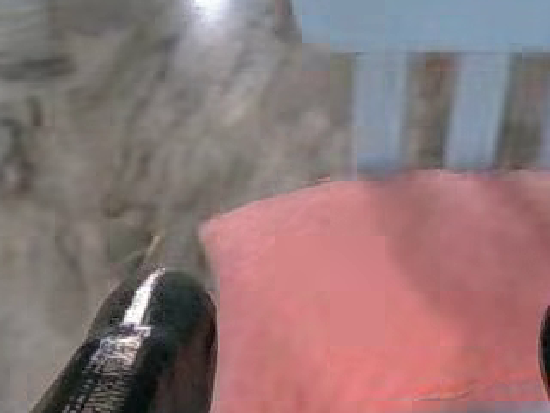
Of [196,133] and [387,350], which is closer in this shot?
[387,350]

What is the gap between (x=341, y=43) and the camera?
56.2cm

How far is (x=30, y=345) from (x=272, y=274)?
49.2cm

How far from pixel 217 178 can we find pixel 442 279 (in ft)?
2.041

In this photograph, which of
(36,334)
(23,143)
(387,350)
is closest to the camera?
(387,350)

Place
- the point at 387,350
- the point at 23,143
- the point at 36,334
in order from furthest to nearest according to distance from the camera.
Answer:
the point at 23,143
the point at 36,334
the point at 387,350

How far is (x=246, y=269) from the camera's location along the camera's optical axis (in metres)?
0.563

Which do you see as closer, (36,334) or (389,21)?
(389,21)

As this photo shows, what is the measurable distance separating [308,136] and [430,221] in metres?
0.615

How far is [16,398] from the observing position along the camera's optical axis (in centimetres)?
86.7

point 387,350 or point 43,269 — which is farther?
point 43,269

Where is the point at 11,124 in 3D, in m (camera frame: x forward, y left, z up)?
(1.200, 0.427, 0.131)

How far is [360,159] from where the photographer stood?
62.4 cm

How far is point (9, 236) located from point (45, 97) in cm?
31.2

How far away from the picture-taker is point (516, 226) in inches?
21.91

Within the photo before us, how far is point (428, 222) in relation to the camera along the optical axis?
1.850ft

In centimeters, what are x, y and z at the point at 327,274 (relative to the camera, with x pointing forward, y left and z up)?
(54.3, -4.1, -5.3)

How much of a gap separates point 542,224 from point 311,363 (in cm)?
22.3

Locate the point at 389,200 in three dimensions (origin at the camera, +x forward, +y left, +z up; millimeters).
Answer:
(585, -96, 5)

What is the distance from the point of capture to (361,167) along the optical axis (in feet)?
2.051

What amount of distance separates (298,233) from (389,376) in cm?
14.6

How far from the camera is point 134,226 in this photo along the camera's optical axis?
1.039 m

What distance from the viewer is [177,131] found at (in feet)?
3.862
